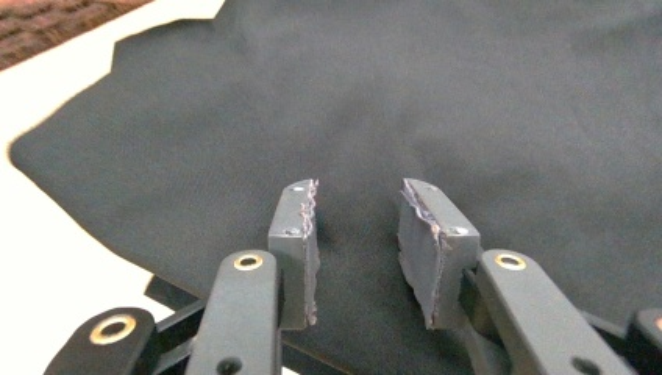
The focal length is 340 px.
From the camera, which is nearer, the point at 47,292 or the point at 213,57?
the point at 47,292

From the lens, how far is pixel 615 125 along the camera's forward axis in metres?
0.15

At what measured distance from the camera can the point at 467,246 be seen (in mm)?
72

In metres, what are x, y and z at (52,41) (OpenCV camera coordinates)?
(-0.222, -0.116, 0.269)

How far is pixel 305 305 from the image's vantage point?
0.250 ft

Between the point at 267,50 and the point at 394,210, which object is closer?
the point at 394,210

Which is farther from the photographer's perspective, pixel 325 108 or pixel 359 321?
pixel 325 108

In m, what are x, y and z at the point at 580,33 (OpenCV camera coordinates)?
(0.142, -0.087, 0.192)

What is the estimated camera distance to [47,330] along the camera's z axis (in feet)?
0.46

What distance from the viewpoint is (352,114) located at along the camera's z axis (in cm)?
17.3

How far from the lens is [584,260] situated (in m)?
0.10

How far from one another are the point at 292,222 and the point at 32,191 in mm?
190

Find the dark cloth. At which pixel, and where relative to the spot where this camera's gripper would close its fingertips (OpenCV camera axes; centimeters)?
(469, 100), offset (6.1, -5.0, 5.9)

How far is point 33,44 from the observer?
10.38 inches

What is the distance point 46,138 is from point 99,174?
0.06 meters

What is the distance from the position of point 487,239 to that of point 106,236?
15.3cm

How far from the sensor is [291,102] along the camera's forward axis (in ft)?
0.61
